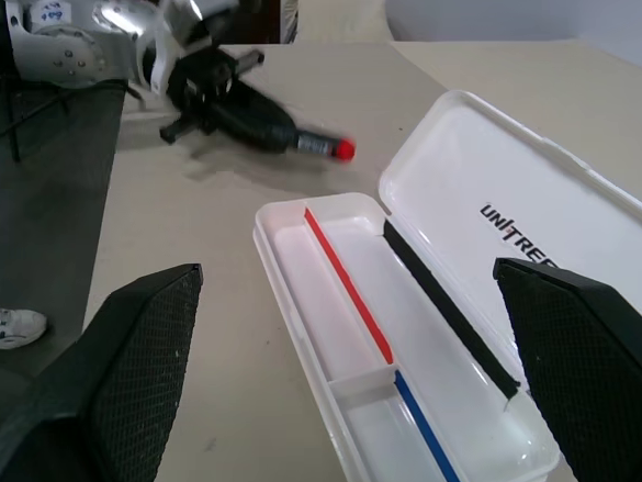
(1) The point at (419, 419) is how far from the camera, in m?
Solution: 0.208 metres
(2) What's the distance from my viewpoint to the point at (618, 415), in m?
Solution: 0.064 metres
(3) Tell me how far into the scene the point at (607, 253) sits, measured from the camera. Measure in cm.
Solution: 20.4 centimetres
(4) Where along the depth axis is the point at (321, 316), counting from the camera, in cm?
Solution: 25.4 centimetres
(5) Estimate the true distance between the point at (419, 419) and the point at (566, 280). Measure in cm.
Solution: 15.1 centimetres
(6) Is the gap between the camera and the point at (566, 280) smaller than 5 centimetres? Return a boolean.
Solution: false
